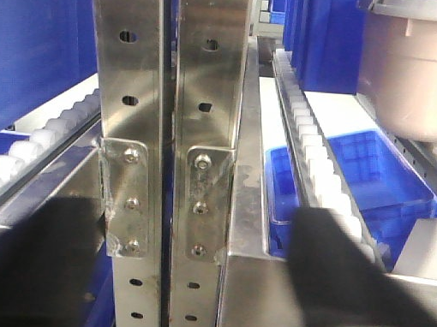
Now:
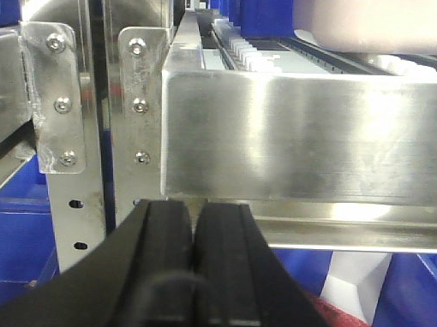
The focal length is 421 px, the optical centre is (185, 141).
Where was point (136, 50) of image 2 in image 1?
[202, 166]
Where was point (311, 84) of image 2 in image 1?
hidden
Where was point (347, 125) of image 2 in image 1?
hidden
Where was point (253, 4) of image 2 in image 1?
[318, 56]
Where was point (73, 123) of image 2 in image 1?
[139, 219]
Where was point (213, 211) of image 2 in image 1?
on the gripper
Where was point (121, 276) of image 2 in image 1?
on the gripper
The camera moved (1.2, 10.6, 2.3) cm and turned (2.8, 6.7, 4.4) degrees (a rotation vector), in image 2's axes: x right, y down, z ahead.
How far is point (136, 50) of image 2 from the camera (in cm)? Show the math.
In image 1: (202, 166)
Lens distortion: small
With the camera's turn undone = (202, 166) rotated by (-2.8, -6.7, -4.4) degrees = (155, 187)
Disparity in y = 187 - 50 = 137 px
Pixels from centre = 187 - 141 = 46 px
Depth = (focal length * move down - pixels from centre * move ahead) / disparity = (421 * 10.6 - 46 * 2.3) / 137 = (4462.6 - 105.8) / 137 = 4356.8 / 137 = 31.8 cm
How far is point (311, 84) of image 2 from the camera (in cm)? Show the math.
In image 1: hidden, so can't triangulate
Depth by eye: about 20.6 cm
